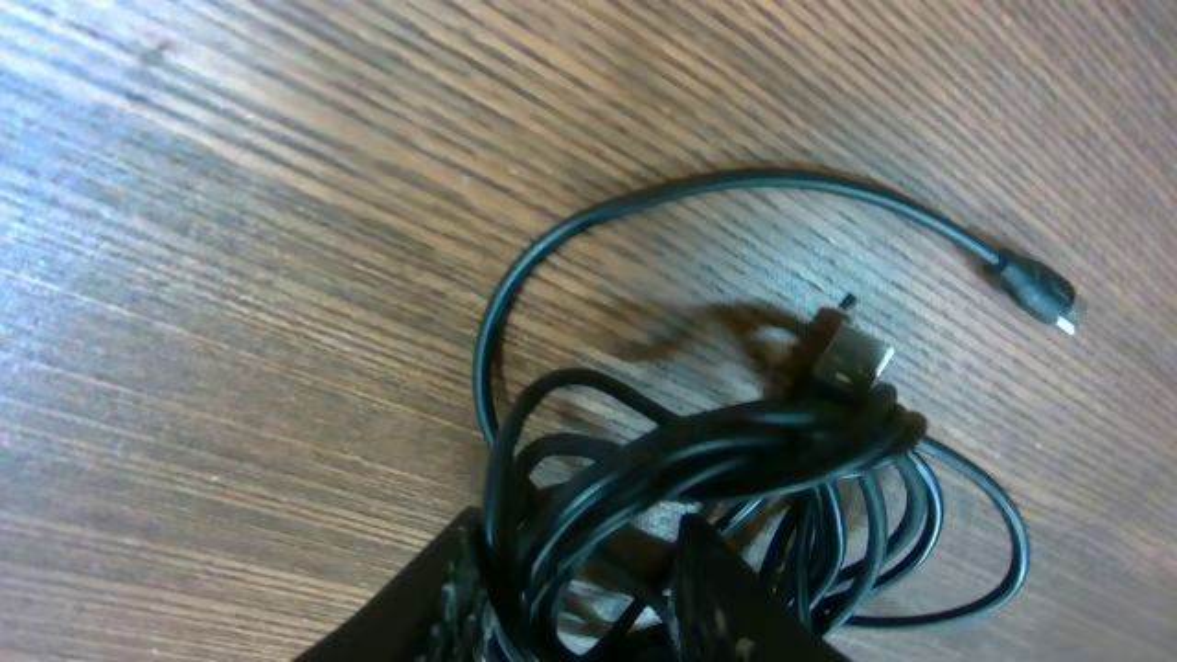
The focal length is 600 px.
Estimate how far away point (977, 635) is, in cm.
19.7
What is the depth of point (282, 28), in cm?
8.8
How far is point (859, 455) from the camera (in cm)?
10.4
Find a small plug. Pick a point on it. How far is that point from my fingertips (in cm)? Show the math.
Where the fingertips would meet: pixel (583, 543), depth ~ 9.5 cm
Small plug: pixel (1039, 291), depth ~ 13.4 cm
Forward = object depth - fingertip depth = 13.4 - 9.5 = 3.9 cm
Right of the fingertips ~ 10.3 cm
Down from the fingertips ~ -4.3 cm
Straight-line distance = sqrt(forward**2 + right**2 + down**2) = sqrt(3.9**2 + 10.3**2 + (-4.3)**2) = 11.8 cm
